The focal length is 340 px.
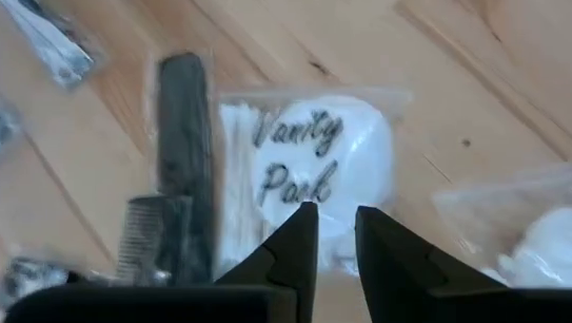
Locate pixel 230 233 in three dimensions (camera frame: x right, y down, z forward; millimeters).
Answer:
(-28, 36, 174)

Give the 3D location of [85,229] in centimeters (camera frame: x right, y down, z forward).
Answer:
(-10.5, 3.6, 18.6)

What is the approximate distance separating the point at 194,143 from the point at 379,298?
132 mm

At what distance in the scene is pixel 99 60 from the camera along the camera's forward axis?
203 millimetres

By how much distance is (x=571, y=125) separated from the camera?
0.517 ft

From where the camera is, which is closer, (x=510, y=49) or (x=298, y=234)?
(x=298, y=234)

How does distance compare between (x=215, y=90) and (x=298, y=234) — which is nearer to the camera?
(x=298, y=234)

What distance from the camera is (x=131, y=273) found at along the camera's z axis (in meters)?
0.177

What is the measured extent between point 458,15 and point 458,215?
106 mm

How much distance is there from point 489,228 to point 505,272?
0.87 inches

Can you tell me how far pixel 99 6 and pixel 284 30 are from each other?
0.379 ft

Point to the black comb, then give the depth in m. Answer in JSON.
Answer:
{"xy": [183, 167], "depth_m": 0.182}

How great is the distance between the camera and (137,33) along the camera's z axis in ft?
0.665

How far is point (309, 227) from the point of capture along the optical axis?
0.086m

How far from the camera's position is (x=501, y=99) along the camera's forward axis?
165mm

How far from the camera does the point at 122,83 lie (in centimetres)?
19.8

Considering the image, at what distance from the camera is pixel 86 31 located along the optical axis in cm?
20.8

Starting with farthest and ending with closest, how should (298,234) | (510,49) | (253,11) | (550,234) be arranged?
(253,11), (510,49), (550,234), (298,234)
